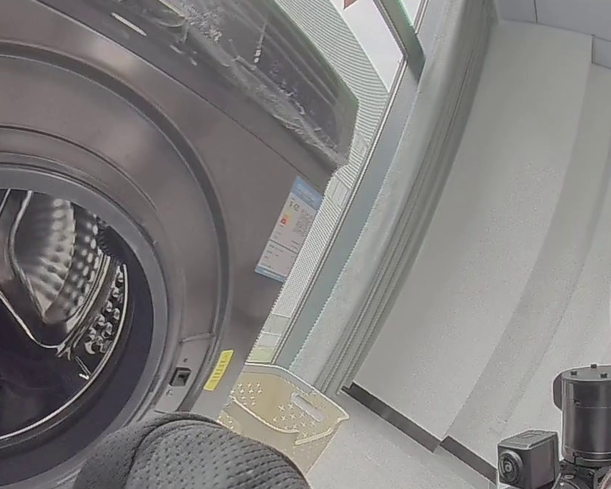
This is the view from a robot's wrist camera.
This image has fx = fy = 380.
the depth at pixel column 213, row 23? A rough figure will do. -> 10 inches
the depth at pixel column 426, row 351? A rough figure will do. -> 94 inches
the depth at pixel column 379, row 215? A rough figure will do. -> 81 inches
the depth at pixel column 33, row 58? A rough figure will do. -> 7 inches
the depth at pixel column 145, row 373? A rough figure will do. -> 13 inches
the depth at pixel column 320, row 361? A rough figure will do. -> 78 inches
